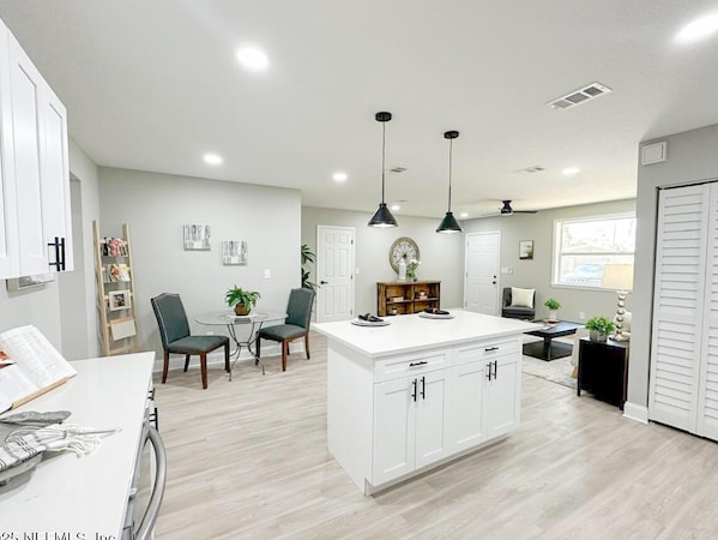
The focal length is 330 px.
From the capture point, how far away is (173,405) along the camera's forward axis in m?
3.22

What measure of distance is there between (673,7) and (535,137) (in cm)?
153

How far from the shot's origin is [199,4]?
1423 millimetres

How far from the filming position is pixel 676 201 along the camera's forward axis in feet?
9.40

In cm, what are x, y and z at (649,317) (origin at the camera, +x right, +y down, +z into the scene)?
(258, 42, 302)

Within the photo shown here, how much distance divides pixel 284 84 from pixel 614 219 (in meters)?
6.35

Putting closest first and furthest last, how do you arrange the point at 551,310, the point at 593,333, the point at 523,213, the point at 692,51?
the point at 692,51 → the point at 593,333 → the point at 551,310 → the point at 523,213

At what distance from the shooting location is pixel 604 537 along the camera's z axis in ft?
5.84

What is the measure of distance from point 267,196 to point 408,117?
2.79m

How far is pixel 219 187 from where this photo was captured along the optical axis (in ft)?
14.6

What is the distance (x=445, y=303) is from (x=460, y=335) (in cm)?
647

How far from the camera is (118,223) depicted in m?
3.92

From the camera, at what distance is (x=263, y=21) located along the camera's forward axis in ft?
5.03

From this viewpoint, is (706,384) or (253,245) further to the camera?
(253,245)

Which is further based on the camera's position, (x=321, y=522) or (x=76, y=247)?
(x=76, y=247)

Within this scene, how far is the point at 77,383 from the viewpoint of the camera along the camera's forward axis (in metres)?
1.49

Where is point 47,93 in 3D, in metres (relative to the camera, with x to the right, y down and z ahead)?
(-1.34, -0.76, 1.43)

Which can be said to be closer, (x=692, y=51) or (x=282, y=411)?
(x=692, y=51)

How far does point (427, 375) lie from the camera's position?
215 cm

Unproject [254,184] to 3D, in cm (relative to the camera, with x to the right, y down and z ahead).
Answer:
(-145, -119, 466)

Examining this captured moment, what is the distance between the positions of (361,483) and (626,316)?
11.8 ft

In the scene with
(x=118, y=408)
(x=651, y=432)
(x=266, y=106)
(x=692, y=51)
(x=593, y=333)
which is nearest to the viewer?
(x=118, y=408)

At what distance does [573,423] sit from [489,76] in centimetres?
294
